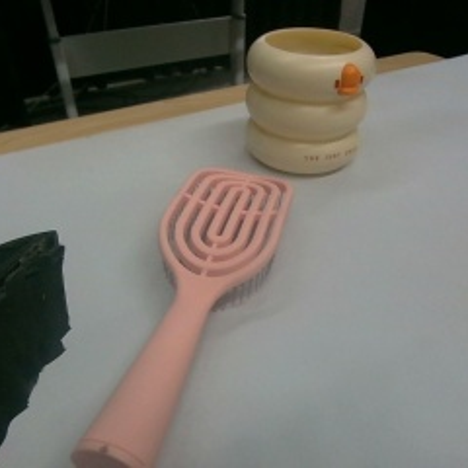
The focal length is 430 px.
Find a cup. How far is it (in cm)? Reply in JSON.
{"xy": [311, 96], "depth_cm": 31.6}
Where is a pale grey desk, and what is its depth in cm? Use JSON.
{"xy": [406, 293], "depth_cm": 26.1}
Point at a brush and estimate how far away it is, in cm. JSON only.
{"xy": [197, 289], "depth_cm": 22.7}
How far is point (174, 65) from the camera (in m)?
2.12
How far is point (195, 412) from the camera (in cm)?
20.0
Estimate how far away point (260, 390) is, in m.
0.21
